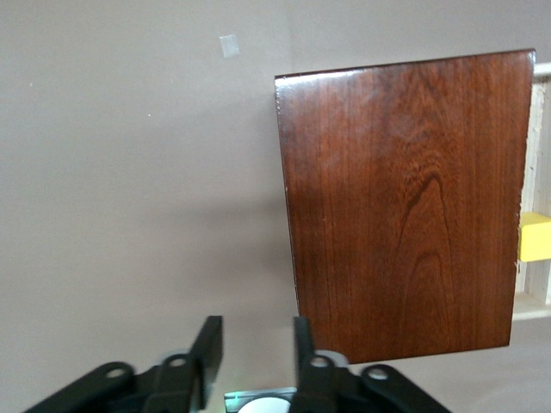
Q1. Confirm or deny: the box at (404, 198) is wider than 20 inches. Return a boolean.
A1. false

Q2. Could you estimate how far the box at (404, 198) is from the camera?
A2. Depth: 357 millimeters.

